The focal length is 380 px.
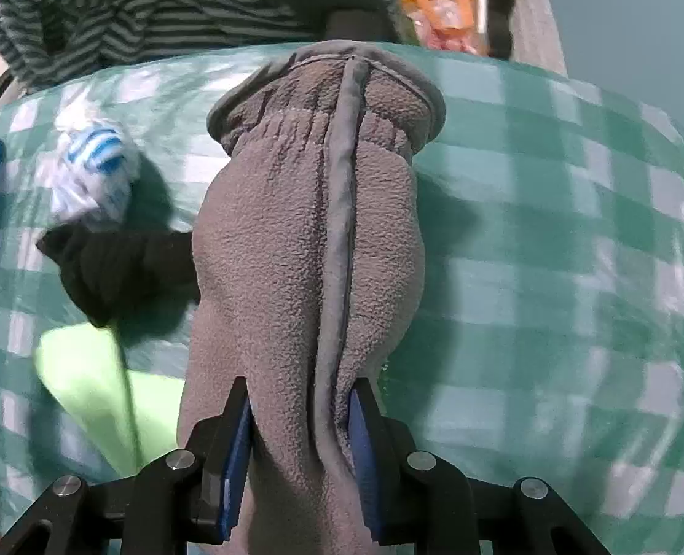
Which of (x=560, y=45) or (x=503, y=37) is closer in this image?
(x=560, y=45)

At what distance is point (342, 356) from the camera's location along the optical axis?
10.9cm

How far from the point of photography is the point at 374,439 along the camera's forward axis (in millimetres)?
81

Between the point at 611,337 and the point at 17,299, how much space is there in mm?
363

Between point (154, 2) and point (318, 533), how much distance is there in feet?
1.672

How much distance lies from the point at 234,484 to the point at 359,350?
0.054m

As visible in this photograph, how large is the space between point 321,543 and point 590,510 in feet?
0.504

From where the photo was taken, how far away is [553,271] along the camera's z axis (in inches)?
6.56

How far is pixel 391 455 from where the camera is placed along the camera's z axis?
0.249 ft

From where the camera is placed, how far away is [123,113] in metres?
0.202

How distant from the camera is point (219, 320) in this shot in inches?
4.56

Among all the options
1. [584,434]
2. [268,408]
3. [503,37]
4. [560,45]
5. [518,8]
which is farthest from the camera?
[503,37]

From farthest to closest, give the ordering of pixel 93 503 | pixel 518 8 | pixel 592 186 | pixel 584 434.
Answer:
pixel 518 8 → pixel 592 186 → pixel 584 434 → pixel 93 503

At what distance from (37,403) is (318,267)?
0.216m

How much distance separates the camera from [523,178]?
0.175 m

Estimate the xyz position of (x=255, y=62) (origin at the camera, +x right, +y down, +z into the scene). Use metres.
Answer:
(-0.049, -0.131, 0.199)

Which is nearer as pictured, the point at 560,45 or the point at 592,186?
the point at 592,186

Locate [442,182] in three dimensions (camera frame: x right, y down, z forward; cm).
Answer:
(5.0, -4.7, 17.9)

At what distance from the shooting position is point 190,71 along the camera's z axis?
0.662 ft

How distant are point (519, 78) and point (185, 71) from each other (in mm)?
204

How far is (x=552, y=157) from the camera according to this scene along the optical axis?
176 millimetres

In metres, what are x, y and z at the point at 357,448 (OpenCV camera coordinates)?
(0.005, 0.042, 0.087)

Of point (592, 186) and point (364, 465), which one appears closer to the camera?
point (364, 465)
